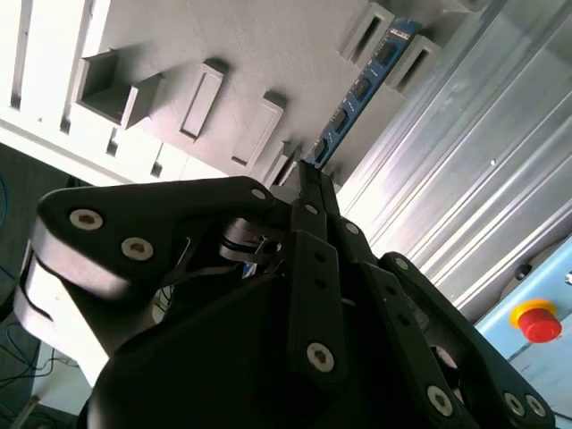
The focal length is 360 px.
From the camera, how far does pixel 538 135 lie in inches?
10.36

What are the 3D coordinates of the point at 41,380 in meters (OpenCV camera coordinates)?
(-1.229, 0.852, 1.767)

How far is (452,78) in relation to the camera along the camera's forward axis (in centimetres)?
24.7

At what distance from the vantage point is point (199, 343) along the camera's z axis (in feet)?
0.22

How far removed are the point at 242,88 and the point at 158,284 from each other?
208 mm

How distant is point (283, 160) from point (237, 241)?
0.15 meters

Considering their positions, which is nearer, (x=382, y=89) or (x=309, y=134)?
(x=382, y=89)

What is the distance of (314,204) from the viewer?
0.435 ft

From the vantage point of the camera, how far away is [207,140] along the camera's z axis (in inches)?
10.87

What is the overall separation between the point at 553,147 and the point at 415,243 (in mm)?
129

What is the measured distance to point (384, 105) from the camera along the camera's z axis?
9.98 inches

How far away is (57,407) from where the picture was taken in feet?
6.19

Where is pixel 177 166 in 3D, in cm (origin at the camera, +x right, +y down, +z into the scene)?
(-9.1, -3.8, 29.9)

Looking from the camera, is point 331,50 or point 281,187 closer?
point 281,187

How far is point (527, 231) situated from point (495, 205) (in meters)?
0.04

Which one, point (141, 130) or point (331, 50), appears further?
point (141, 130)

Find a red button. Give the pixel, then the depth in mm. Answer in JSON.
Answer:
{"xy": [537, 323], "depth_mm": 289}

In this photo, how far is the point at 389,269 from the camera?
0.12 metres
